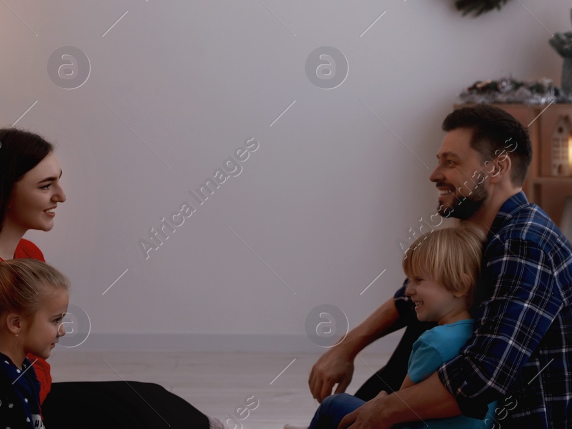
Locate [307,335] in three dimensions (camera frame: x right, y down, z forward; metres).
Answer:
(0.11, 0.63, 4.80)

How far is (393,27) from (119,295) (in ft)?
6.52

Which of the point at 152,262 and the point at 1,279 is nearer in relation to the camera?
the point at 1,279

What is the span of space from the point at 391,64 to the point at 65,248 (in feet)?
6.36

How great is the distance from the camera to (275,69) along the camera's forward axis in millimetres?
4734

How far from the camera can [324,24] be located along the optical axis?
15.6ft

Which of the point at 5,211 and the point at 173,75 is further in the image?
the point at 173,75

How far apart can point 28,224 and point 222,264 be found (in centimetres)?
266

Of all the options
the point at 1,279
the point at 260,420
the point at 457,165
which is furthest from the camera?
the point at 260,420

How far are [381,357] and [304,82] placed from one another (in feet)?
4.77

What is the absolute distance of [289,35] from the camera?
4737 millimetres

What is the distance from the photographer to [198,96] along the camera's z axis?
4.71 meters

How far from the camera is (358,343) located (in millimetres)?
2516

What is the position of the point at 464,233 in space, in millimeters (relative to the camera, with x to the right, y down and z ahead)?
(409, 43, 2158)

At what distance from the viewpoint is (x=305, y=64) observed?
15.6ft

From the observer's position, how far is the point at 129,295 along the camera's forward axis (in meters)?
4.71

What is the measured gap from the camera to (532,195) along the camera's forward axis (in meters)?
4.71

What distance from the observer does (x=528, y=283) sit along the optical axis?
6.68ft

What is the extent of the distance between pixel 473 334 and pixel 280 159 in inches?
110

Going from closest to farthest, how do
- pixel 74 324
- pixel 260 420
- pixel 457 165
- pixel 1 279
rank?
pixel 1 279 → pixel 457 165 → pixel 260 420 → pixel 74 324

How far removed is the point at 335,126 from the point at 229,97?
570mm

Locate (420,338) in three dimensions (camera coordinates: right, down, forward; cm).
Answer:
(31, 28, 213)

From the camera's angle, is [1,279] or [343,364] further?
[343,364]
